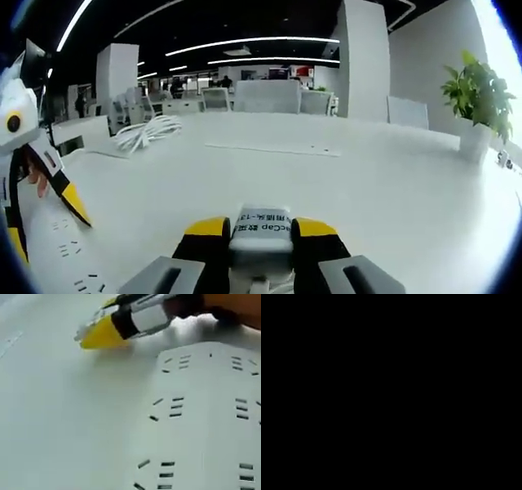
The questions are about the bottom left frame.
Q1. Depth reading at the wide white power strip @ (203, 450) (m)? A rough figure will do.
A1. 0.10

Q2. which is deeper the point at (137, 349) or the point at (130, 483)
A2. point at (137, 349)

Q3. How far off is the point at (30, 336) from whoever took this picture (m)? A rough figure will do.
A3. 0.38

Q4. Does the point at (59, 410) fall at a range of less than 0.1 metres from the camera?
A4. no

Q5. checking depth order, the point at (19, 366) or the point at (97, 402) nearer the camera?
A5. point at (97, 402)

